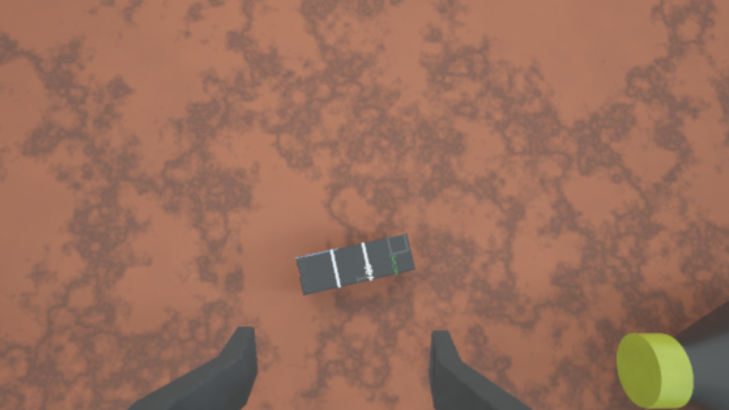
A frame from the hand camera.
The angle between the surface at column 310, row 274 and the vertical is 90°.
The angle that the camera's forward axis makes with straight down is 8°.
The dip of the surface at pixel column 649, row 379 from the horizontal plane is 90°.
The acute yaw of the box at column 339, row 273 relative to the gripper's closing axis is 14°.
